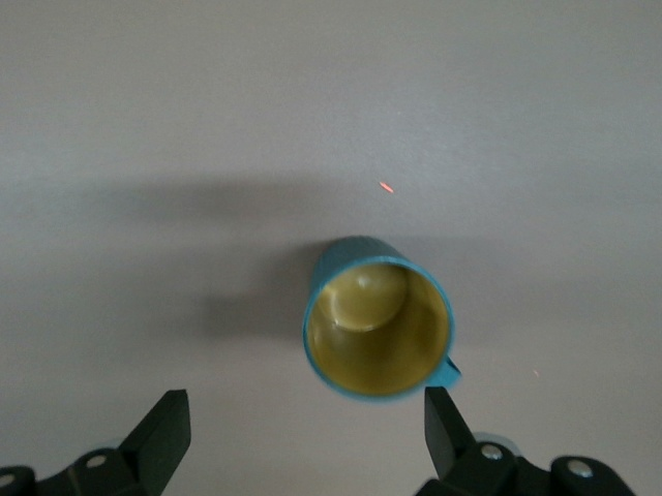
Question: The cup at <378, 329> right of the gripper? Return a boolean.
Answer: true

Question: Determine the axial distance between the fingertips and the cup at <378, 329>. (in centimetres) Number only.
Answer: 14.3

